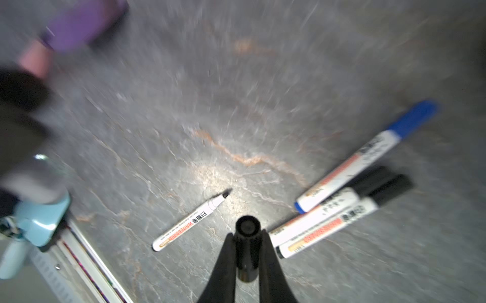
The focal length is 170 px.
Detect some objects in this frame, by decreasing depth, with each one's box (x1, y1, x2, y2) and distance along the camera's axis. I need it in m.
- purple plastic object: [41, 0, 128, 52], 0.200 m
- white marker: [152, 190, 230, 251], 0.191 m
- white marker: [269, 167, 396, 247], 0.156 m
- white marker: [276, 175, 413, 259], 0.145 m
- white marker: [294, 100, 437, 214], 0.138 m
- light blue plastic part: [387, 100, 437, 140], 0.138 m

